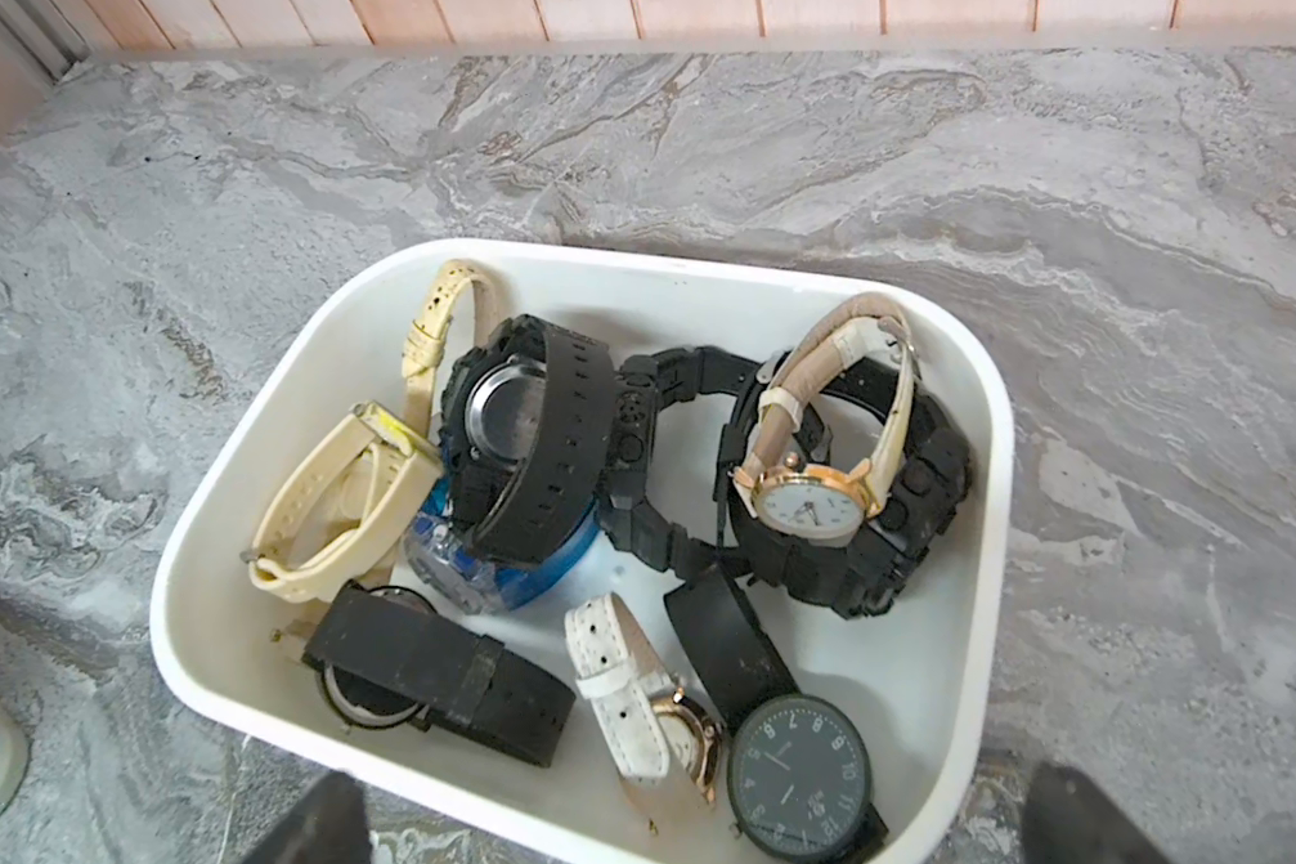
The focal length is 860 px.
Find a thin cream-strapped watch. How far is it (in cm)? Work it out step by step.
Position in the image: (812, 504)
Edge pixels: (793, 535), (879, 294)
Size in the image = √((879 - 793)² + (535 - 294)²) = 256 px
Actual size ≈ 7.5 cm
Depth = focal length · actual size / size in the image = 860 · 7.5 / 256 = 25.2 cm
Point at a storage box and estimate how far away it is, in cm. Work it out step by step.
Position in the image: (898, 670)
Edge pixels: (504, 837), (714, 264)
Size in the image = √((714 - 504)² + (837 - 264)²) = 610 px
Actual size ≈ 16.7 cm
Depth = focal length · actual size / size in the image = 860 · 16.7 / 610 = 23.5 cm
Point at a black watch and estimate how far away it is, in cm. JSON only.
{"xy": [529, 514], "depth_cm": 25.3}
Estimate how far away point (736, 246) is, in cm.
39.4
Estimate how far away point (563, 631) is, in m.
0.298
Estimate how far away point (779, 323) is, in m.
0.291
